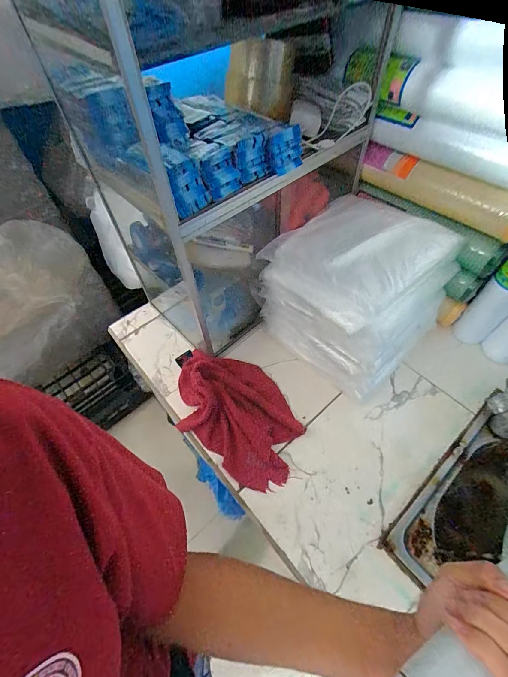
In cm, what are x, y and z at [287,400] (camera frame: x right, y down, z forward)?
(6.2, 11.6, 56.9)

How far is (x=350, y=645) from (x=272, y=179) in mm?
506

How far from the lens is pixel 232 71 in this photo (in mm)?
452

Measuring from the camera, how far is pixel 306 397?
1.885 ft

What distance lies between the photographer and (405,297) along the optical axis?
44.8 cm

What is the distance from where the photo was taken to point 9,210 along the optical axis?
111.8cm

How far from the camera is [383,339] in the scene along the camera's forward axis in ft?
1.487

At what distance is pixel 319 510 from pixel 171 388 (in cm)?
33.2

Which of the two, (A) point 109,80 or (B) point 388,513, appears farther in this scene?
(B) point 388,513

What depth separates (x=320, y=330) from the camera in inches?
19.90

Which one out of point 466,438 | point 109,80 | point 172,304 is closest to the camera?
point 109,80

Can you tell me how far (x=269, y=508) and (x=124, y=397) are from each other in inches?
41.45

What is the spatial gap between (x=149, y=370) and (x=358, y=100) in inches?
22.73

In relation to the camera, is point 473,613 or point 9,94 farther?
point 9,94

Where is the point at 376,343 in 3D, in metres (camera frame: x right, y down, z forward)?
(0.180, 0.007, 0.451)

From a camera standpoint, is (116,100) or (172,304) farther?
(172,304)

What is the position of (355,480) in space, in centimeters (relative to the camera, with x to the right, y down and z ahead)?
(16.2, 22.6, 48.7)

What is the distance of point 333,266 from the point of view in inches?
18.76

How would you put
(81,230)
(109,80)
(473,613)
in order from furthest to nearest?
(81,230) → (109,80) → (473,613)

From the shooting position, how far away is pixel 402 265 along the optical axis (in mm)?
459

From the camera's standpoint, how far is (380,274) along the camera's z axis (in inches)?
17.94

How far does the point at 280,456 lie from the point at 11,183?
49.21 inches

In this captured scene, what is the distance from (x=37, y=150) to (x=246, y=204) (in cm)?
89.8
